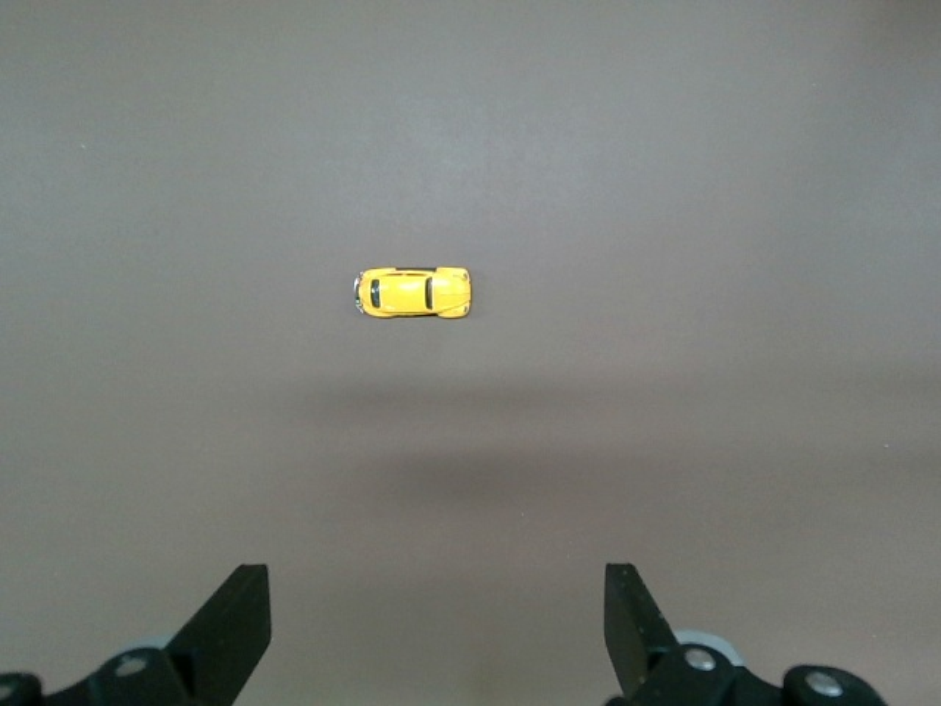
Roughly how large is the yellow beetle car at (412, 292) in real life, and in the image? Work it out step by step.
Real size ≈ 10.8 cm
Endpoints: (355, 292), (471, 292)
Size in the image = 471 - 355 = 116 px
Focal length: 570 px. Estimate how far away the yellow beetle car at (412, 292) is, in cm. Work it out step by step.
Distance from the camera = focal length × real size / size in the image = 570 × 10.8 / 116 = 53.1 cm
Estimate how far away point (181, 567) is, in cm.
60.8
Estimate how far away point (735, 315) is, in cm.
55.3
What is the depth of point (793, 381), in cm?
56.6
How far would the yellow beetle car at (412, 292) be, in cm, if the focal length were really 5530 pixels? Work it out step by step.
Distance from the camera = focal length × real size / size in the image = 5530 × 10.8 / 116 = 514.9 cm
